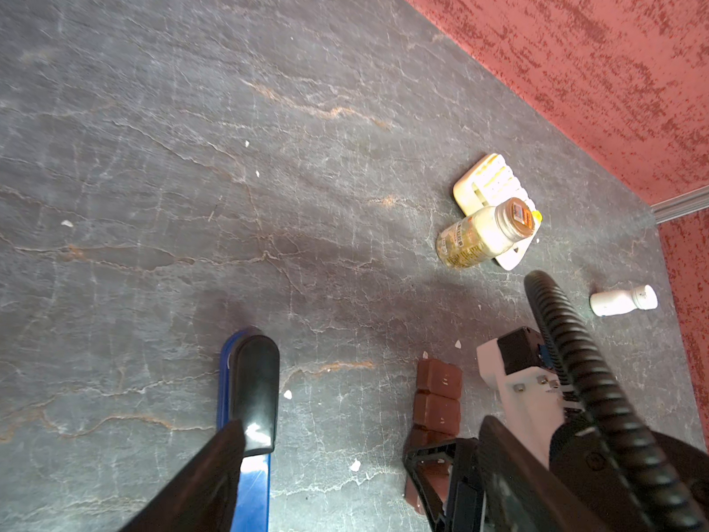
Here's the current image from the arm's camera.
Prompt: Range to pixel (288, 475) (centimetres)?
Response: 22.5 cm from the camera.

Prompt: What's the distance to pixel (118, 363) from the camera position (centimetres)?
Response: It's 19.9 cm away.

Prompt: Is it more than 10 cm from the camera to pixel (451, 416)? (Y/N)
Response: Y

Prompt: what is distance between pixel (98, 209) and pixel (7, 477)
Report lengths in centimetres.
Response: 15.2 cm or so.

